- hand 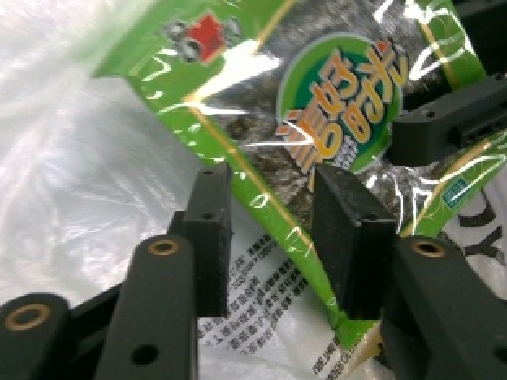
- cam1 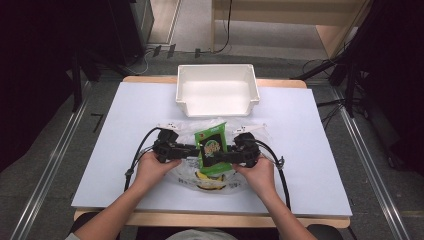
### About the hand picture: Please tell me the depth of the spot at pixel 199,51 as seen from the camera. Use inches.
~4.9 in

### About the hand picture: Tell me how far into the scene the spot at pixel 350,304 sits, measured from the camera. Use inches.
~3.2 in

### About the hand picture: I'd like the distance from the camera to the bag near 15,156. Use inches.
~4.7 in

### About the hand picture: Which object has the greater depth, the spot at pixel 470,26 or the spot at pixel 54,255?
the spot at pixel 470,26

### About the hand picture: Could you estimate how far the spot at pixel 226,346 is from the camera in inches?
~5.0 in

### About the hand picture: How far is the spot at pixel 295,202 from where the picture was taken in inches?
~5.3 in

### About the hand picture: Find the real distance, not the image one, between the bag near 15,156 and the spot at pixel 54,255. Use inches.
~1.5 in

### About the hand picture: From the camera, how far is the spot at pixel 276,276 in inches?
~5.9 in

